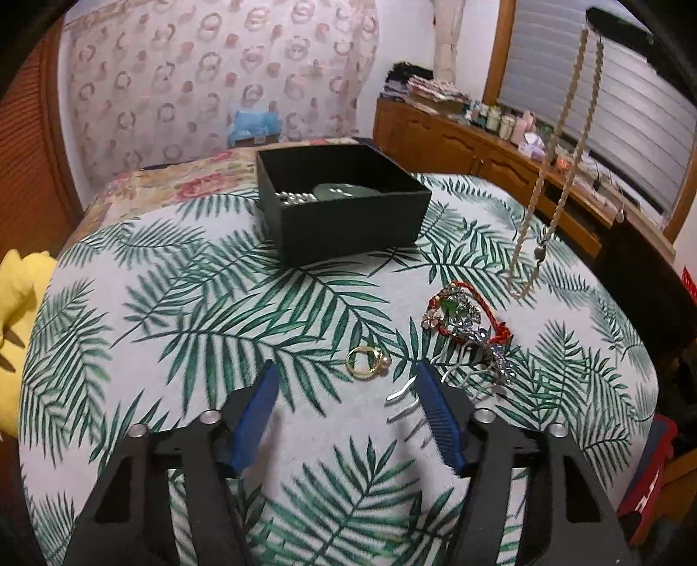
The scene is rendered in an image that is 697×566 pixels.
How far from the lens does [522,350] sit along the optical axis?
0.588 feet

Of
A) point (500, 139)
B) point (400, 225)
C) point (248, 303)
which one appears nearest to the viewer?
point (248, 303)

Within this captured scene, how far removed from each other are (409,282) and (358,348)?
76mm

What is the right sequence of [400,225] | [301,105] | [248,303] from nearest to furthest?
[248,303]
[400,225]
[301,105]

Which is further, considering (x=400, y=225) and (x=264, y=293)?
(x=400, y=225)

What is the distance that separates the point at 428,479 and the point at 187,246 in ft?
0.85

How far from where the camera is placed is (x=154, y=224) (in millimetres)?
232

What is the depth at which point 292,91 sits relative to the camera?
1.49 metres

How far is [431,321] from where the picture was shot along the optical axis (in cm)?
17.8

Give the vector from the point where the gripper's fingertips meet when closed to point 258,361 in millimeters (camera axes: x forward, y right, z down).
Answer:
(23, -54, 4)

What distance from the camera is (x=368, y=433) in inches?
5.22

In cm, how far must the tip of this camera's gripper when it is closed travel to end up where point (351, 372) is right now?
2.8

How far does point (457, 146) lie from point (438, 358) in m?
1.56

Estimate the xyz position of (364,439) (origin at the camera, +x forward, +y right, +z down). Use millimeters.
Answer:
(130, 9, 77)

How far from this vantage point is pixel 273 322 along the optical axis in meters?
0.17

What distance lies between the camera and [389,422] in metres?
0.14

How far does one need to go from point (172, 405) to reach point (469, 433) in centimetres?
15.3

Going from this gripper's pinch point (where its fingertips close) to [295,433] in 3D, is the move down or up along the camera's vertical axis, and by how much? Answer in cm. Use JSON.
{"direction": "down", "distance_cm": 3.8}

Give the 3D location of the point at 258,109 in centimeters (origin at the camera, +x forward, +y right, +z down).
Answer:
(150.9, -64.6, -134.8)

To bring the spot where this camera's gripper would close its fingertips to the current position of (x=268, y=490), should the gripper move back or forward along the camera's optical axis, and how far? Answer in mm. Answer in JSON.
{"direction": "back", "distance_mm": 26}

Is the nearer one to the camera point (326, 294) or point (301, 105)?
point (326, 294)

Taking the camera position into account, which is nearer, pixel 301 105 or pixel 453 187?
pixel 453 187

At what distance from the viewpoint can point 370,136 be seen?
1998 millimetres

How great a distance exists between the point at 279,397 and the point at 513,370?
0.536 feet

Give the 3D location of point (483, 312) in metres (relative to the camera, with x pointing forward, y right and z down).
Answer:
(0.201, 0.112, 0.013)

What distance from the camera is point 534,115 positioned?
968 millimetres

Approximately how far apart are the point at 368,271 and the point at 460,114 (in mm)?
1807
